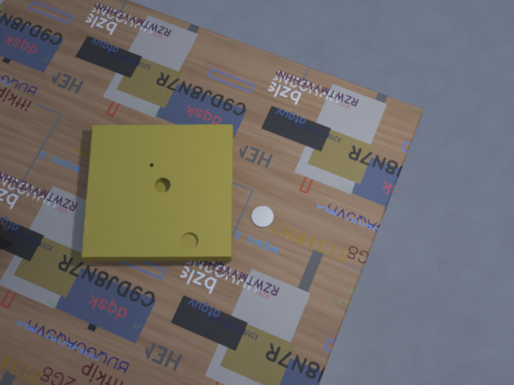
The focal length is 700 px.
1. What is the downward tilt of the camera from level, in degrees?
70
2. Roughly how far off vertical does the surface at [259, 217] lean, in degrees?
90
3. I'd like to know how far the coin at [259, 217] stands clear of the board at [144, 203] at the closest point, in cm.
2.1
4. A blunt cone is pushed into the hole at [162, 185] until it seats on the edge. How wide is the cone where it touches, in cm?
1.8
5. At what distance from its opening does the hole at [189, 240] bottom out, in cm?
0.4
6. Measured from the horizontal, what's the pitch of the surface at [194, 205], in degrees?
0
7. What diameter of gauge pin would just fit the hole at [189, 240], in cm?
1.9
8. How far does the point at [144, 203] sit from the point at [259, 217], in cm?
12.7
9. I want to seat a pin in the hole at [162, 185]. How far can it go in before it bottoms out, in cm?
1.0
